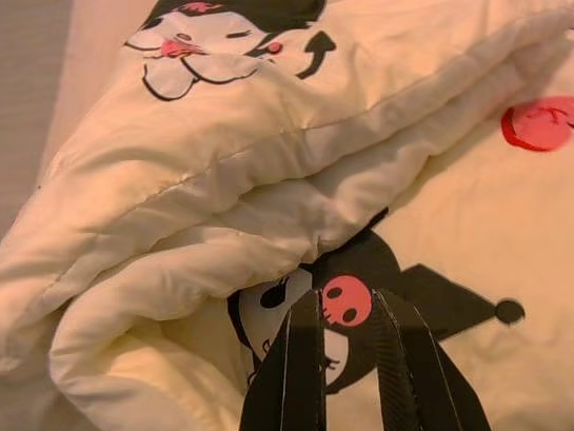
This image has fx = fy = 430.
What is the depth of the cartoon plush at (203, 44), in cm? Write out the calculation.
Actual size: about 13.3 cm
Opposite edges: (143, 55), (309, 27)
Apparent size = sqrt((309 - 143)^2 + (55 - 27)^2) = 168 px
Distance = focal length * actual size / apparent size = 430 * 13.3 / 168 = 34.0 cm
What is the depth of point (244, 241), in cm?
28.4
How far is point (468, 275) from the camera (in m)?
0.32
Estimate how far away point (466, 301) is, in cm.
31.4
